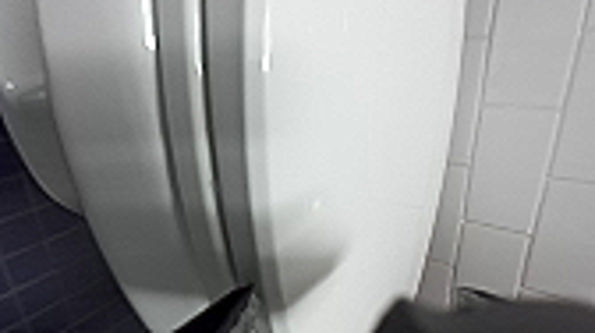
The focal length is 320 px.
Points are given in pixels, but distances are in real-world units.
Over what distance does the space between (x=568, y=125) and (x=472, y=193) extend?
0.126 m

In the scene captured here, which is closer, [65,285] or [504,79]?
[504,79]

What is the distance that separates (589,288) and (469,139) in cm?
22.4

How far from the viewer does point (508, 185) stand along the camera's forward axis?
397mm

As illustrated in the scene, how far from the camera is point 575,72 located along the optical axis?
0.335m

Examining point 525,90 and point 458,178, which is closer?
point 525,90

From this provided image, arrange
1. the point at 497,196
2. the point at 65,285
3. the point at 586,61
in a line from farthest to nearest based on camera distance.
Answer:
the point at 65,285 → the point at 497,196 → the point at 586,61

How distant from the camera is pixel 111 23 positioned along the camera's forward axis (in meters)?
0.107

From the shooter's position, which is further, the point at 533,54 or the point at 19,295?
the point at 19,295

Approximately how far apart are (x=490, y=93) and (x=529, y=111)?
4.6cm

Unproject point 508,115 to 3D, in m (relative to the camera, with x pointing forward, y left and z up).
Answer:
(0.378, -0.258, 0.072)

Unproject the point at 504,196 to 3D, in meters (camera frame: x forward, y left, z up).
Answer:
(0.402, -0.270, -0.027)

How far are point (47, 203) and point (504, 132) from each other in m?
0.625

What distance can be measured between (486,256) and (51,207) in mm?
625

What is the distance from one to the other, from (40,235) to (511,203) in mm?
648

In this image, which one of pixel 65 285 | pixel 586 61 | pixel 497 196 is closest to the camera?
pixel 586 61

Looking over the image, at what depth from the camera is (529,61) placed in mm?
355

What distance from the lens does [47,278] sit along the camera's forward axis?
47.0 cm

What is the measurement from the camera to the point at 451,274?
0.471 metres

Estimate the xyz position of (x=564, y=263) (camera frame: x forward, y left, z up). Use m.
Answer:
(0.384, -0.332, -0.108)

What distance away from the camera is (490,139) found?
396mm

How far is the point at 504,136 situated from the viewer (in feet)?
1.265

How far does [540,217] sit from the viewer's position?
387 millimetres
